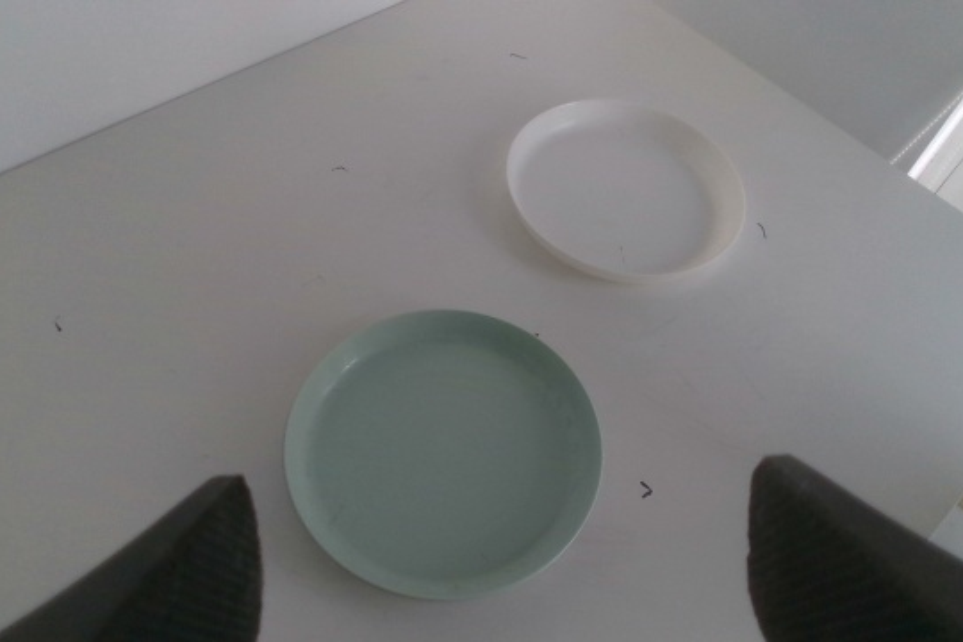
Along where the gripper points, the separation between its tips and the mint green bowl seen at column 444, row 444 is 35.6 cm.
